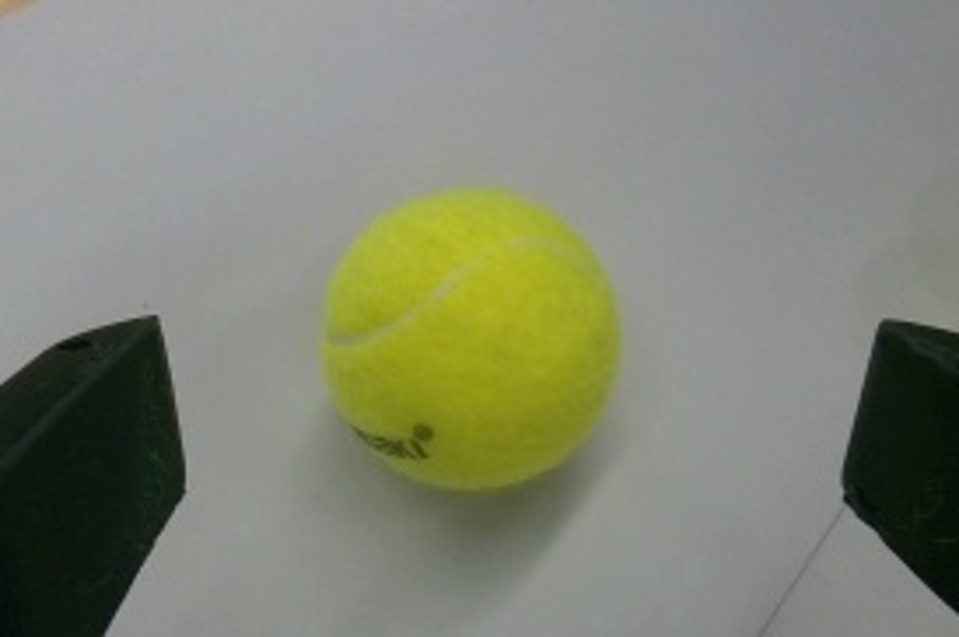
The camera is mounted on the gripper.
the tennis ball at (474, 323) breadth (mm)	60
